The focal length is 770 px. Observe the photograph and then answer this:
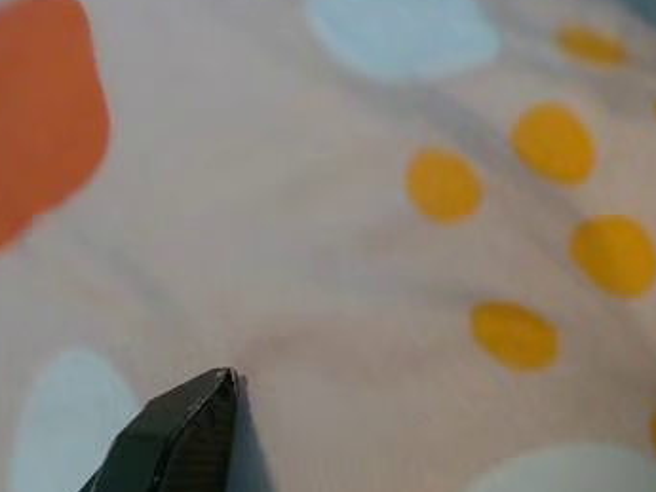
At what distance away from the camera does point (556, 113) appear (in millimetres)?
128

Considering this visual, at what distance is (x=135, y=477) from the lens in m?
0.08

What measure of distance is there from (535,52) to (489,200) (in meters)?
0.03

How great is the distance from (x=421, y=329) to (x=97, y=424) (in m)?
0.05

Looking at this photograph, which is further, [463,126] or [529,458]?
[463,126]

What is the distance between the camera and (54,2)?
0.527 feet

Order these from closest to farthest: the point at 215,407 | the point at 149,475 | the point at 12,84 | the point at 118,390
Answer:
the point at 149,475, the point at 215,407, the point at 118,390, the point at 12,84

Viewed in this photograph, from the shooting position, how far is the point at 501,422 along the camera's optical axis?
0.10 metres

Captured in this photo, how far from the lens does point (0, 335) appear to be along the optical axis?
0.13 m

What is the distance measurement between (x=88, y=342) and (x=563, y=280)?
3.03 inches

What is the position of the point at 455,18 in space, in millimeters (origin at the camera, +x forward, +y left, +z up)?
(146, -24, 43)

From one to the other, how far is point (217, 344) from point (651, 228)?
0.07 m

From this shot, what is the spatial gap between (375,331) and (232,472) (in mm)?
28

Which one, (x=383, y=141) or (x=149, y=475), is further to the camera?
(x=383, y=141)

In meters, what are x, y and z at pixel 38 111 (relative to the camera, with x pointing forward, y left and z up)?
(0.149, 0.053, 0.025)

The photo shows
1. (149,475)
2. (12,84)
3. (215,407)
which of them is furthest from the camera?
(12,84)

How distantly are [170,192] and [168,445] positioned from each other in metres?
0.06

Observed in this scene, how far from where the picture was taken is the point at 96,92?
0.15 metres

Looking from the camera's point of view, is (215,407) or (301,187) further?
(301,187)

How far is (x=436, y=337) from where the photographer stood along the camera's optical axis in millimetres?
109

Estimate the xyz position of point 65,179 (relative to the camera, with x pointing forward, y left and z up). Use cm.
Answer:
(14.1, 4.6, 1.1)

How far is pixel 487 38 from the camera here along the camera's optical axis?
0.14 metres

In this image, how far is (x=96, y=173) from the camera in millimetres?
140
